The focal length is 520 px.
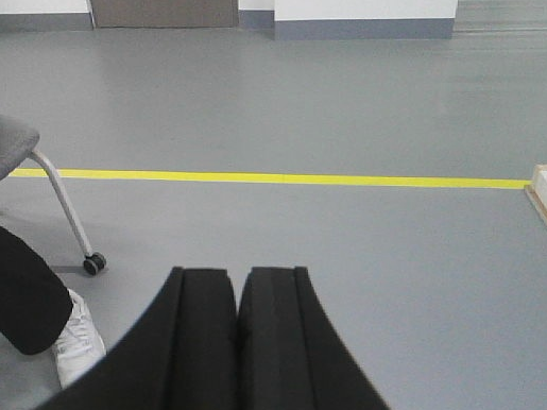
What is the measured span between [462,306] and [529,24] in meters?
2.24

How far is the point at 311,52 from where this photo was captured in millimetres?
2768

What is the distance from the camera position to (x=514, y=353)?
120.7 cm

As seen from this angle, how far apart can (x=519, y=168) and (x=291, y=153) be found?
768 mm

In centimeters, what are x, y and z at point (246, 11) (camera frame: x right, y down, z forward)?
(-15.8, -116.5, 308.4)

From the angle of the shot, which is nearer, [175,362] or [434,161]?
[175,362]

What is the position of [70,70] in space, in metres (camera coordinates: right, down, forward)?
(-1.062, -0.703, 2.659)

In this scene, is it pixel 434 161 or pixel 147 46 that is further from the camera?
pixel 147 46

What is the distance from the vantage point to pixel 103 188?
1763 millimetres

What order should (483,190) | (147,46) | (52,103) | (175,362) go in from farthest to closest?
1. (147,46)
2. (52,103)
3. (483,190)
4. (175,362)

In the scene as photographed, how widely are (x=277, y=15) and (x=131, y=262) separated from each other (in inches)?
74.94

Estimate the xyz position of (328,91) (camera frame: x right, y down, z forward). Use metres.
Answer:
(0.249, -0.510, 2.354)

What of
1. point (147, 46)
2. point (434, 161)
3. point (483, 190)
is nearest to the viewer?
point (483, 190)

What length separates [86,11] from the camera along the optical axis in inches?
124.23

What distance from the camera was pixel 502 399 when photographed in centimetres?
111.6

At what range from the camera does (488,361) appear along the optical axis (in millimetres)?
1192

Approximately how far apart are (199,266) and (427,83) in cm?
150.3

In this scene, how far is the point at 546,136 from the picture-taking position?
1989 mm

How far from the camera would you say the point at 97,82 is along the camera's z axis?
2525mm

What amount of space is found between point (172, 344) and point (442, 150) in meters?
1.94

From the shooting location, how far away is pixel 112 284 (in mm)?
1390

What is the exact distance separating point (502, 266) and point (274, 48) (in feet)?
6.00

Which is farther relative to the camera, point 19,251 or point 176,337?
point 19,251
